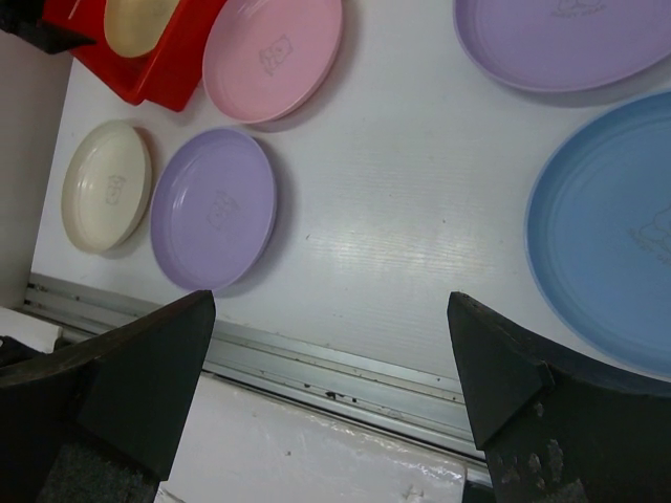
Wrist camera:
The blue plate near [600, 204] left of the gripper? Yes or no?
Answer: No
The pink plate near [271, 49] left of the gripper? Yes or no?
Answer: Yes
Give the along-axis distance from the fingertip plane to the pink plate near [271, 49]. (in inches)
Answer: Something like 16.6 in.
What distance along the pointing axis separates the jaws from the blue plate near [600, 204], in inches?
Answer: 5.8 in from the fingertips.
